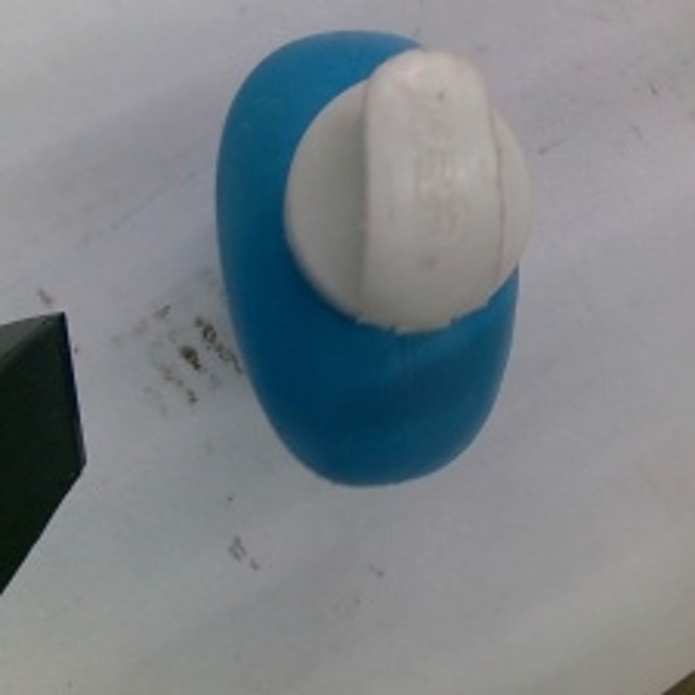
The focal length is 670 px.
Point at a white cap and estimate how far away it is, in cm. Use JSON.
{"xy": [406, 183], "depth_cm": 7.9}
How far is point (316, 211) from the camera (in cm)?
8.7
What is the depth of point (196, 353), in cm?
26.9
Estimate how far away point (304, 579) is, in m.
0.277
